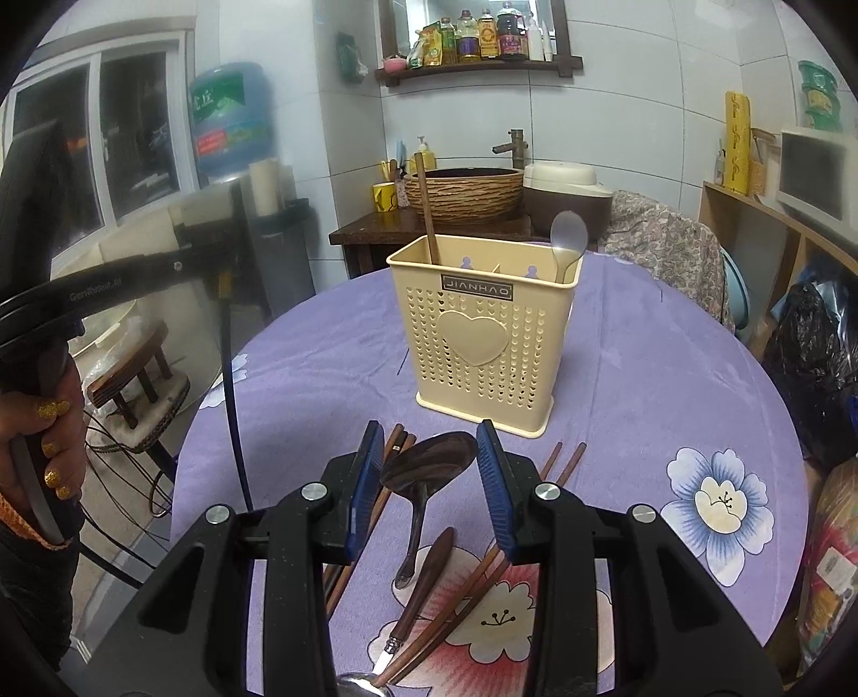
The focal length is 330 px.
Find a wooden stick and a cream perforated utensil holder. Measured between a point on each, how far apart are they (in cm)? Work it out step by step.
Wooden stick: pixel (424, 192), depth ≈ 27.4 cm
Cream perforated utensil holder: pixel (483, 323), depth ≈ 23.6 cm
Gap in the image plane ≈ 12.9 cm
Depth gap = 27.4 − 23.6 = 3.8 cm
Distance = √(gap in the image plane² + depth gap²) = √(12.9² + 3.8²) = 13.4 cm
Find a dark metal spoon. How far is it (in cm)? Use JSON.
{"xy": [418, 473], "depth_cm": 11.2}
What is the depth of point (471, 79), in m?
0.921
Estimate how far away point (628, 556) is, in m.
0.052
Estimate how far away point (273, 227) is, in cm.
85.1
